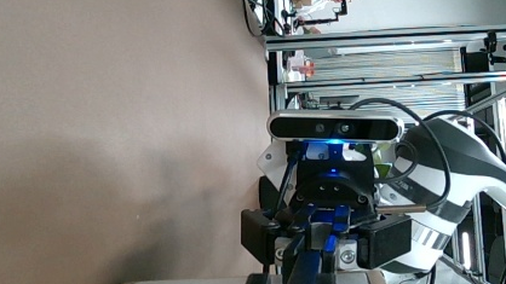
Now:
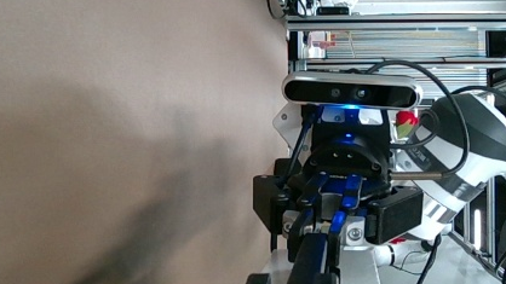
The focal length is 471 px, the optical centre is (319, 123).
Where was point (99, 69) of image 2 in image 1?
[80, 48]
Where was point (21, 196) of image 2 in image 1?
[1, 158]
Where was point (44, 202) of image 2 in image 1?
[25, 169]
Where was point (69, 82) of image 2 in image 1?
[50, 55]
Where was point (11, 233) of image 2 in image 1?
out of view
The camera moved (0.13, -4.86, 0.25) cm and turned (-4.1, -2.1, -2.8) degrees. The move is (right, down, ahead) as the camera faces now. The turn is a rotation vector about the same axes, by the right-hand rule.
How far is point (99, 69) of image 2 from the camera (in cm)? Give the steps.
Match in image 1: (80, 48)
Lens distortion: small
Without the rotation = (80, 48) rotated by (4.1, 2.1, 2.8) degrees = (103, 3)
Disparity in y = 3 − 69 = -66 px
Pixels from centre = 3 − 123 = -120 px
Depth = (focal length × move down − pixels from centre × move ahead) ÷ disparity = (471 × (-4.86) − (-120) × 0.25) ÷ (-66) = (-2289.06 − (-30)) ÷ (-66) = -2259.06 ÷ (-66) = 34.2 cm
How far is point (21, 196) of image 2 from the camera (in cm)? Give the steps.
Match in image 1: (1, 158)
Lens distortion: small
Without the rotation = (1, 158) rotated by (4.1, 2.1, 2.8) degrees = (26, 109)
Disparity in y = 109 − 196 = -87 px
Pixels from centre = 109 − 123 = -14 px
Depth = (focal length × move down − pixels from centre × move ahead) ÷ disparity = (471 × (-4.86) − (-14) × 0.25) ÷ (-87) = (-2289.06 − (-3.5)) ÷ (-87) = -2285.56 ÷ (-87) = 26.3 cm
